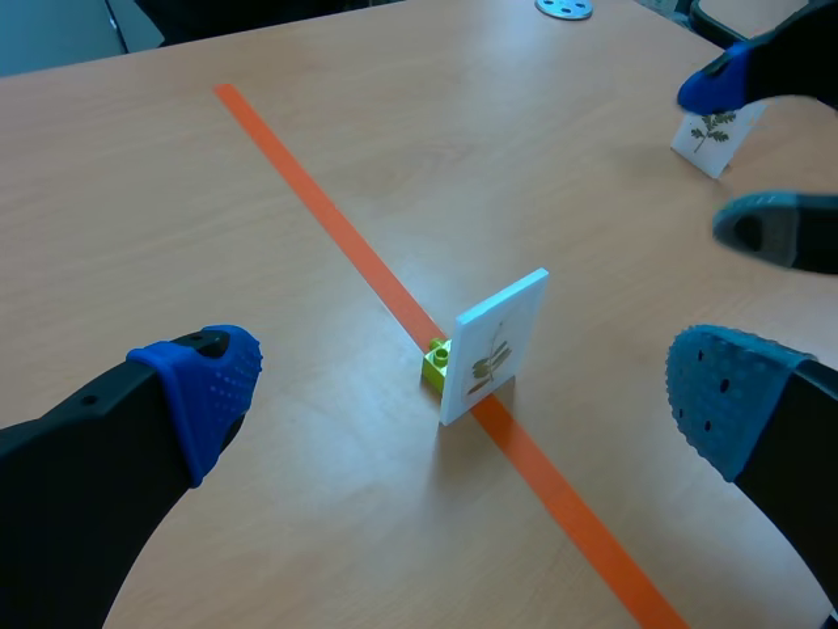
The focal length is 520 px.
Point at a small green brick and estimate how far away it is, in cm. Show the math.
Location: (436, 363)
Opposite edges: (431, 385), (439, 340)
Span in pixels = √((439 - 431)² + (385 - 340)²) = 46 px
Physical span ≈ 2.8 cm
Distance from the camera = focal length × physical span / span in pixels = 520 × 2.8 / 46 = 31.7 cm
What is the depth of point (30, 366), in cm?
29.4
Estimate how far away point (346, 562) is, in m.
0.251
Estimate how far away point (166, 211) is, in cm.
37.1
